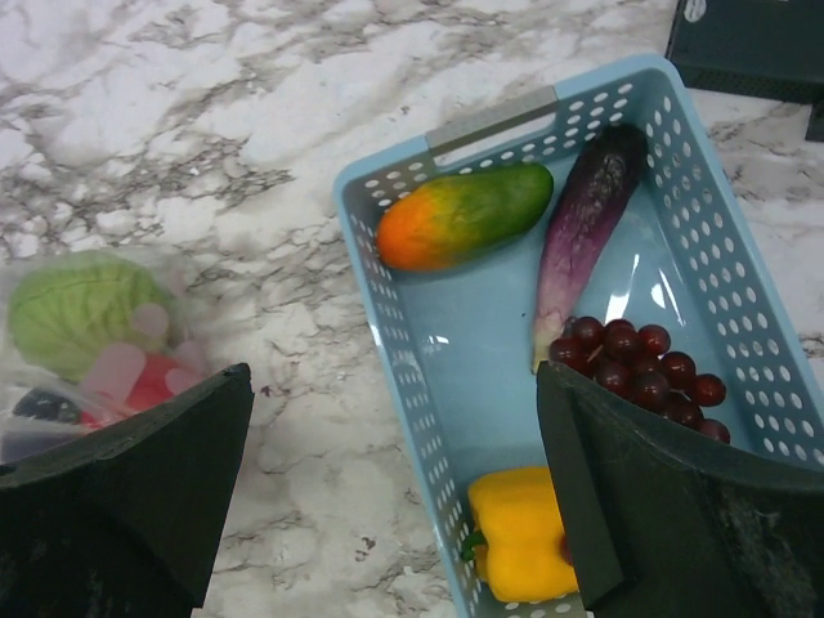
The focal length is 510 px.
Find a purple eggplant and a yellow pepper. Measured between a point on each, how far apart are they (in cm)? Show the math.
Purple eggplant: at (608, 170), depth ≈ 31.6 cm
Yellow pepper: at (516, 541), depth ≈ 27.5 cm
Offset in the image plane ≈ 22.5 cm
Depth offset = 31.6 - 27.5 = 4.1 cm
Total distance = sqrt(offset in the image plane^2 + depth offset^2) = sqrt(22.5^2 + 4.1^2) = 22.9 cm
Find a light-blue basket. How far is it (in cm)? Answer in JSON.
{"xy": [679, 267], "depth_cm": 34.3}
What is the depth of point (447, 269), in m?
0.371
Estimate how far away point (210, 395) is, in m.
0.118
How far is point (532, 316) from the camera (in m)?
0.357
